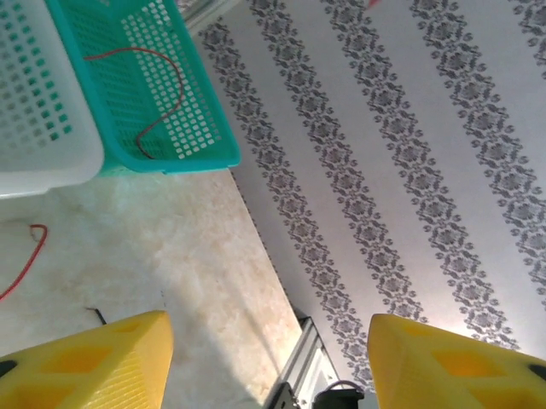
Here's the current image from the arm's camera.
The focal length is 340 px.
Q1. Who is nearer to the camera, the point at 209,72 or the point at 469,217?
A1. The point at 469,217 is in front.

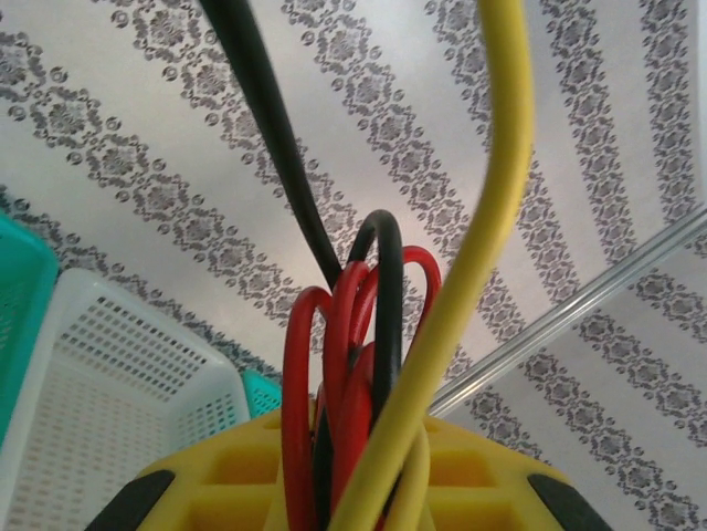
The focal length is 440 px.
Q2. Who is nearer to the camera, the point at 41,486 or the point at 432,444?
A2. The point at 432,444 is in front.

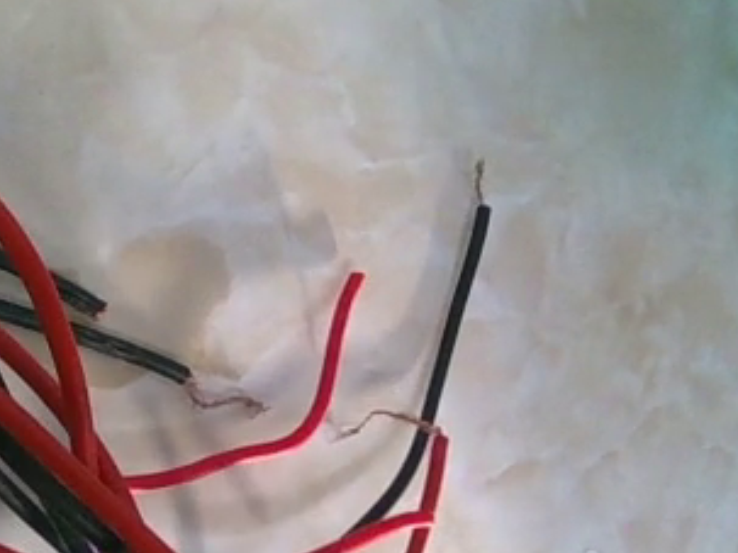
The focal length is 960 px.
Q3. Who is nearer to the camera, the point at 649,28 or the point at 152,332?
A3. The point at 152,332 is in front.

